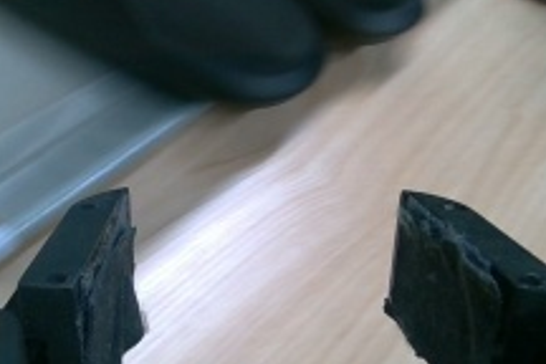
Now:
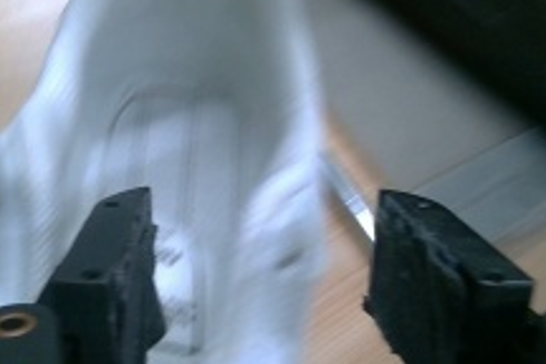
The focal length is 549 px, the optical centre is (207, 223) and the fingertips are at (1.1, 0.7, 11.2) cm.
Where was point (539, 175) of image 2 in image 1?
[117, 117]
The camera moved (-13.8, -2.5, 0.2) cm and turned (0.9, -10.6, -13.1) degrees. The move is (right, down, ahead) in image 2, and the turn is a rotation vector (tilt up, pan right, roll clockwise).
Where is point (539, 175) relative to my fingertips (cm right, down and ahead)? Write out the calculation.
Same point in image 1: (117, 117)
Lens distortion: small
Without the rotation = (117, 117) rotated by (-0.9, 10.6, 13.1) degrees = (244, 121)
Shift in x = 244 - 539 = -295 px
Pixels from centre = 244 - 207 = 37 px
Depth = (focal length × move right - pixels from centre × move ahead) / shift = (549 × (-13.8) - 37 × 0.2) / (-295) = (-7576.2 - 7.4) / (-295) = -7583.6 / (-295) = 25.7 cm
Right of the camera ≈ 15.7 cm
Down from the camera ≈ -2.3 cm
Offset = (right, down, depth) - fingertips = (15.7, -2.3, 25.7) - (1.1, 0.7, 11.2) = (14.6, -3.0, 14.5) cm
Is that point where the fingertips would close? no
